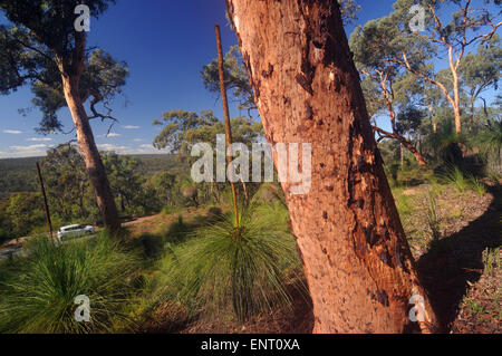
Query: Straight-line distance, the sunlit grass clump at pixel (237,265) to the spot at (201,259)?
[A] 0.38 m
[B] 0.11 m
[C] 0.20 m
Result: A
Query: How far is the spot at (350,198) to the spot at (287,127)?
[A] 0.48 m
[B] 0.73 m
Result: B
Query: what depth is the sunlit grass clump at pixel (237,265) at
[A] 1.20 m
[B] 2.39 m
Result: B
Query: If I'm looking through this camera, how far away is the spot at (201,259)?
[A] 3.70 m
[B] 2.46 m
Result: B
